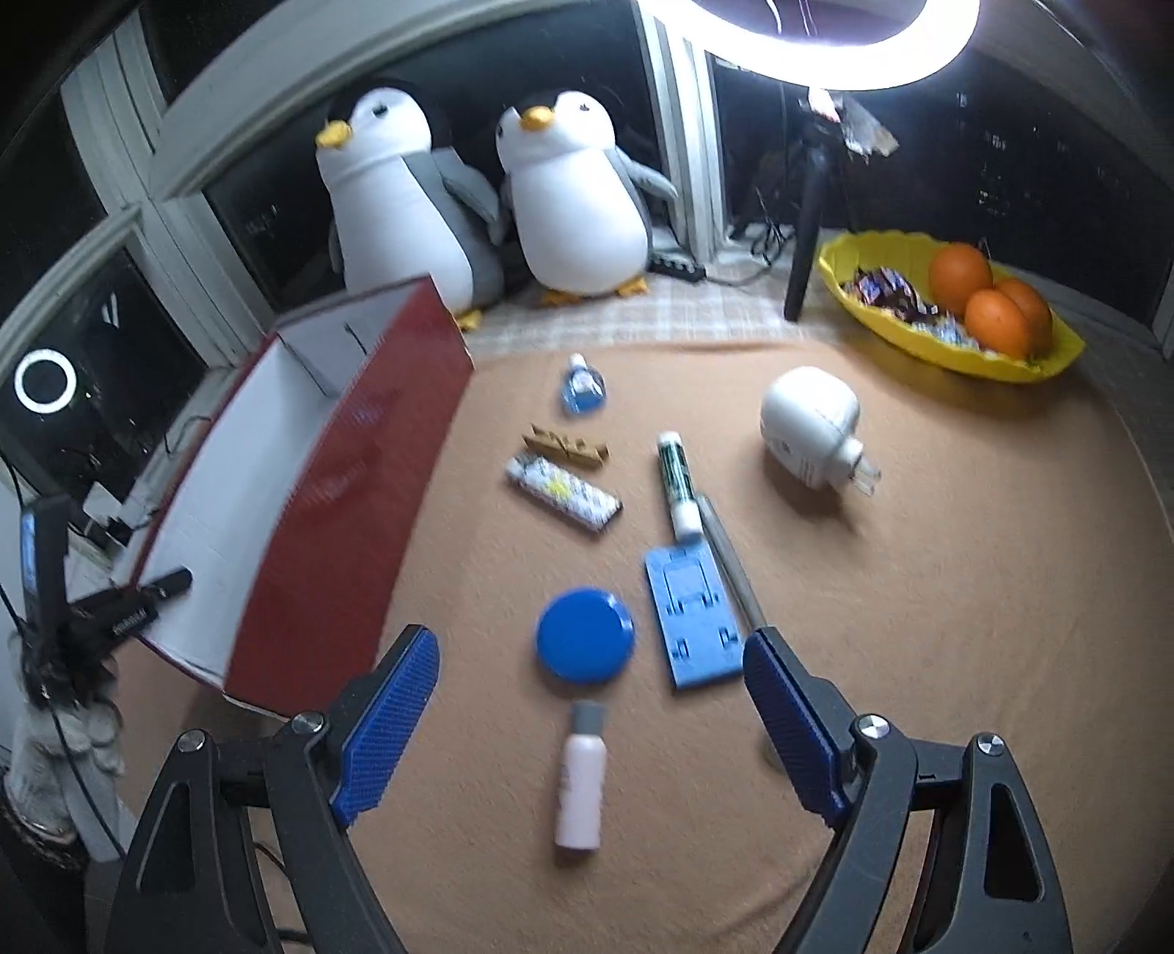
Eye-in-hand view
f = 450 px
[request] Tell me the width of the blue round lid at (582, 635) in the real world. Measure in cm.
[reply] 5.0 cm
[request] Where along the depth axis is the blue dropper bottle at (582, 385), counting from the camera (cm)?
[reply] 31.4 cm
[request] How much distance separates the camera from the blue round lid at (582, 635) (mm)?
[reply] 220 mm
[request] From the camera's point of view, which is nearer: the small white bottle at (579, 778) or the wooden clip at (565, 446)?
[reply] the small white bottle
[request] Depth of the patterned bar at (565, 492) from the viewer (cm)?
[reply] 27.3 cm
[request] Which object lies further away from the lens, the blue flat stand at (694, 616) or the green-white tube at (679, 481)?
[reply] the green-white tube
